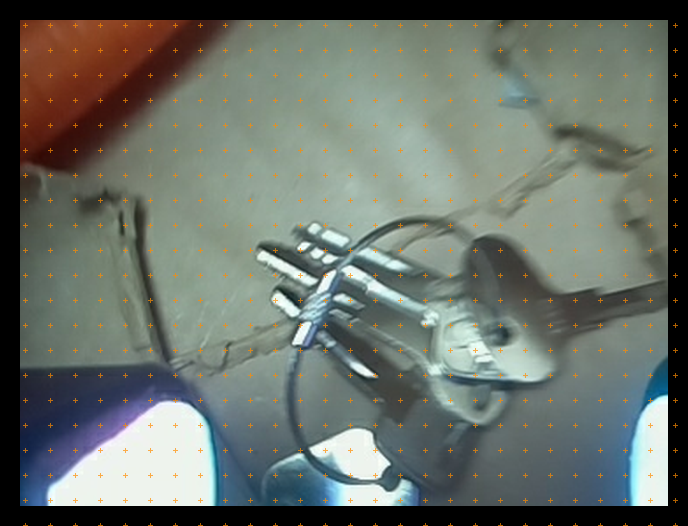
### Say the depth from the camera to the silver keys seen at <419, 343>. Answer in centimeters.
12.5

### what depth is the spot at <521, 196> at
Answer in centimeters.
13.1

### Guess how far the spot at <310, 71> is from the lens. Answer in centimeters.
13.9

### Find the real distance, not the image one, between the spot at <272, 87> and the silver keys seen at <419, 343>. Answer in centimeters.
6.9

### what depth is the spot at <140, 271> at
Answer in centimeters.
12.9

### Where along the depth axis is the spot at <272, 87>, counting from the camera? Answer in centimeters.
13.8

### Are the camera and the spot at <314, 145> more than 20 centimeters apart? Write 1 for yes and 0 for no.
0

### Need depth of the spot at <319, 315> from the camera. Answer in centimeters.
12.7

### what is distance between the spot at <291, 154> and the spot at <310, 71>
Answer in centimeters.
2.2

